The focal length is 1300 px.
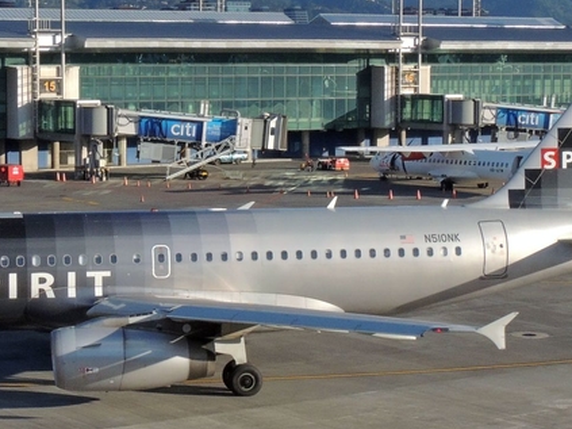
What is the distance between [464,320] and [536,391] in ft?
38.8

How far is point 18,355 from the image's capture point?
139ft

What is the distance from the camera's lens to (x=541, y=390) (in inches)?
1511

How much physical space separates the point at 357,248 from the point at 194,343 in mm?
7008

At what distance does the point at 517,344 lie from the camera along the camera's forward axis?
44989 mm

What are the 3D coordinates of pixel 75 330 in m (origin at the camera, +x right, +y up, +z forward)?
(-5.69, -3.14, 34.69)

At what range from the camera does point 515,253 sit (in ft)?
136

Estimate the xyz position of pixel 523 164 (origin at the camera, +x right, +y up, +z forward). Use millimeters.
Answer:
(8115, 1708, 44851)

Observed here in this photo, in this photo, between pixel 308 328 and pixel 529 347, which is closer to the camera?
pixel 308 328

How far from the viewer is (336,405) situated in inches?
1434

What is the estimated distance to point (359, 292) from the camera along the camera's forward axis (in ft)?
133

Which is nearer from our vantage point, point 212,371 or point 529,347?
point 212,371

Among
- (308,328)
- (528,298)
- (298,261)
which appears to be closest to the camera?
(308,328)

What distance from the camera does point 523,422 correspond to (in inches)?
1367

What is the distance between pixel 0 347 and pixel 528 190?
18.7m

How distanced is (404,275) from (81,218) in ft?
33.4

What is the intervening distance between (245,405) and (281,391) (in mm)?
1951

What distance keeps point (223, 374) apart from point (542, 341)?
1340 cm

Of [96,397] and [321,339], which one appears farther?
[321,339]

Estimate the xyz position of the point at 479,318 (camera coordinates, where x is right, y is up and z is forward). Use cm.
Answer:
(744, -402, 5047)

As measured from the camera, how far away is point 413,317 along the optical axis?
149ft

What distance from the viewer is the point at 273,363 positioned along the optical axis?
41484mm

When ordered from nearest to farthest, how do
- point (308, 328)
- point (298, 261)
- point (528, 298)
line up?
point (308, 328) < point (298, 261) < point (528, 298)
